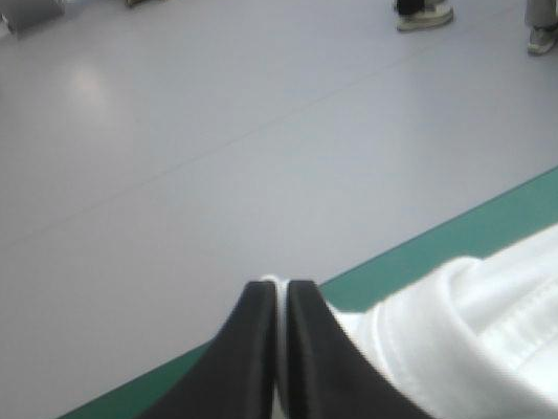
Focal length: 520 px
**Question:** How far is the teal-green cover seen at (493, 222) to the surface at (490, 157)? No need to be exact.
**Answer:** 1.2 metres

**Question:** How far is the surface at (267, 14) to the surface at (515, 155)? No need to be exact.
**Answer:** 1.8 metres

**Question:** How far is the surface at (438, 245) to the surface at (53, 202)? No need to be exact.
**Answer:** 1.9 metres

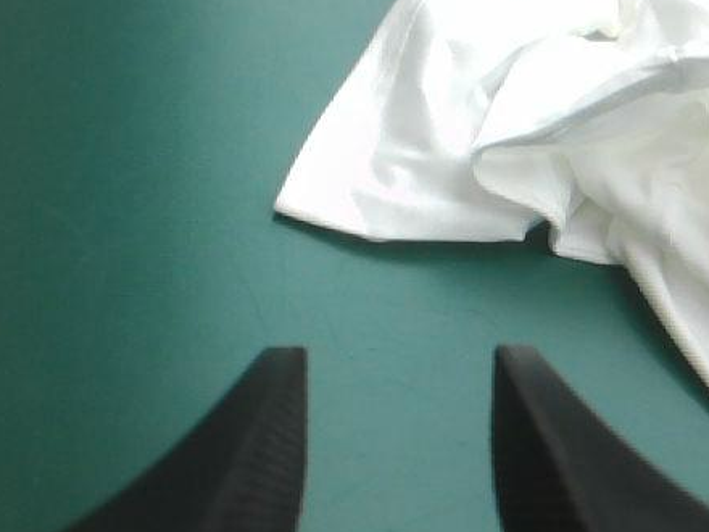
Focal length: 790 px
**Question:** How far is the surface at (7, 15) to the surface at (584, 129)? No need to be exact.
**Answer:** 0.2 metres

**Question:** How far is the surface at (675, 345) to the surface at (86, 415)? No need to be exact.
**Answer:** 0.2 metres

